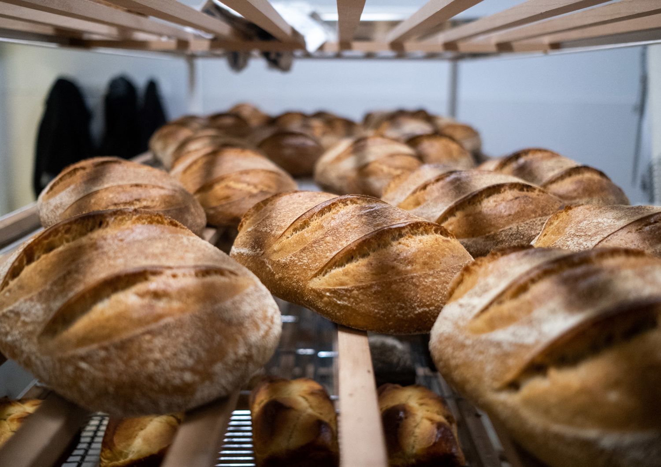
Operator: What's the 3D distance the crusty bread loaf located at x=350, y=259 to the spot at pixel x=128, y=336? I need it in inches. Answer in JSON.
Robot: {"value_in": 9.5}
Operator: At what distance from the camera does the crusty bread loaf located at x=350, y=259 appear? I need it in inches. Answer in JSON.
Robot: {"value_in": 26.7}
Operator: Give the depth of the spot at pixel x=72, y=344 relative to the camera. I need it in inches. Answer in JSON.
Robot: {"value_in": 21.7}
